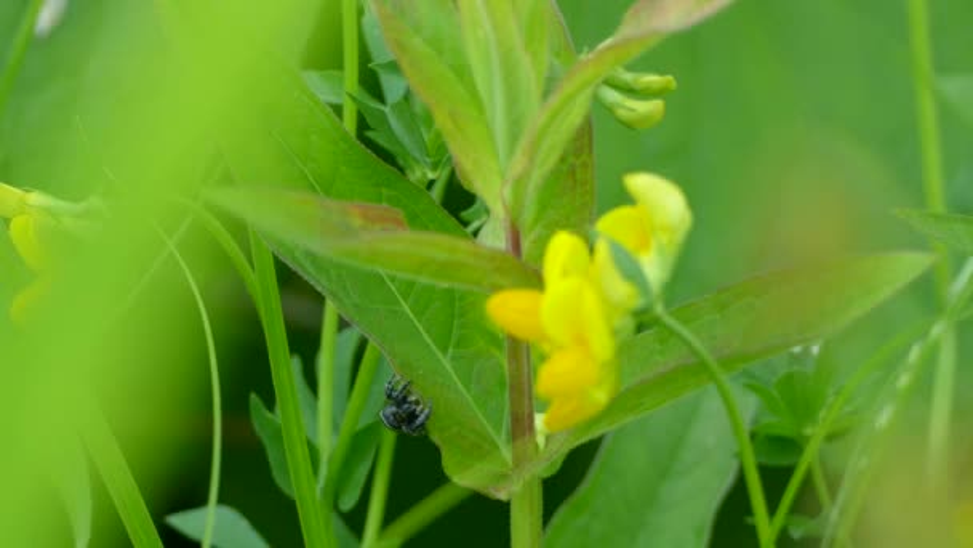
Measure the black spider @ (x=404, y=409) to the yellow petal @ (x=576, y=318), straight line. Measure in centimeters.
approximately 4.8 centimeters
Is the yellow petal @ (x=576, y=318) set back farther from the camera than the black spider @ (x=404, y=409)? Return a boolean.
false
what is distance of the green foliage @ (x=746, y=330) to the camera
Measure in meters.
approximately 0.197 meters
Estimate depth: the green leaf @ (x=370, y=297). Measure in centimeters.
approximately 21.7 centimeters
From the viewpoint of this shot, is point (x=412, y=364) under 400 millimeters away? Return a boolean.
true
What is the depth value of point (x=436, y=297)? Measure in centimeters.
approximately 22.0 centimeters
